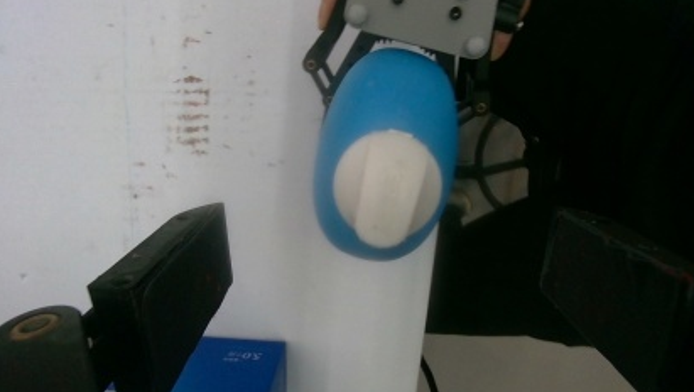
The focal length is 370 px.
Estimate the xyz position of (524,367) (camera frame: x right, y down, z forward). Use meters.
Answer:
(0.593, 0.574, 1.215)

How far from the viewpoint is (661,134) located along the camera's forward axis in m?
0.399

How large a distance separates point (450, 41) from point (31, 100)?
0.402 metres

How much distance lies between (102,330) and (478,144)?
1056 millimetres

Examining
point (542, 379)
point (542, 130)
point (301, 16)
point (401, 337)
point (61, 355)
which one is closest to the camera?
point (61, 355)

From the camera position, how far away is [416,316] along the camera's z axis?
39.5 centimetres

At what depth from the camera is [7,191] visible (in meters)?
0.366

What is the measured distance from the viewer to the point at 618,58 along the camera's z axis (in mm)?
438

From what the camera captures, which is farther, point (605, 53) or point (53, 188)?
point (605, 53)

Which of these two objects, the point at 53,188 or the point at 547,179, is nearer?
the point at 53,188

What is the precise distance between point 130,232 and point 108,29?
0.197m

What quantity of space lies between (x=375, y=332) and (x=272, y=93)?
0.269 meters

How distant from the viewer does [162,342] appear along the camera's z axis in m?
0.068

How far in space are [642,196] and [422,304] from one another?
281 mm

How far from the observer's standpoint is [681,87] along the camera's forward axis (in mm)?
391

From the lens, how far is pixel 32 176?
0.365 meters

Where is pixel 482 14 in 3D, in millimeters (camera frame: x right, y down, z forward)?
(57, -76, 153)

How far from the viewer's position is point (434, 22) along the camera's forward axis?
0.156 meters

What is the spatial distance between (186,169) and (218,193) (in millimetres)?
39

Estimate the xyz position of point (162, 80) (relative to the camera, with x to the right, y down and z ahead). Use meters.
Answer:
(-0.177, -0.111, 0.351)

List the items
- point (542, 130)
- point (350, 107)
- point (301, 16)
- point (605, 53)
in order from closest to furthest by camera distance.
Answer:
1. point (350, 107)
2. point (301, 16)
3. point (605, 53)
4. point (542, 130)

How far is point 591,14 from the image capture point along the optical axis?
442 millimetres

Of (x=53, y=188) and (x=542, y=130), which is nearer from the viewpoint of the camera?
(x=53, y=188)
